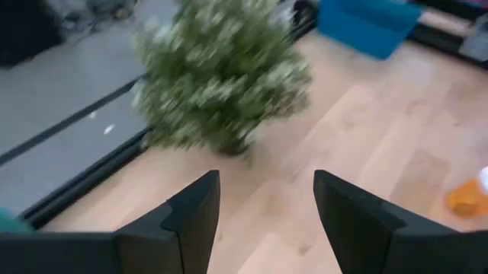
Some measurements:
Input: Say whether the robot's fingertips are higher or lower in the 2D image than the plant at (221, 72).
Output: lower
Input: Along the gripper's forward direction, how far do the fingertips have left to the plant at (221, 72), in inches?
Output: roughly 4.7 in
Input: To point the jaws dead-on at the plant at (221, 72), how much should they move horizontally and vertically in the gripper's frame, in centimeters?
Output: left 3.1 cm, then up 3.7 cm
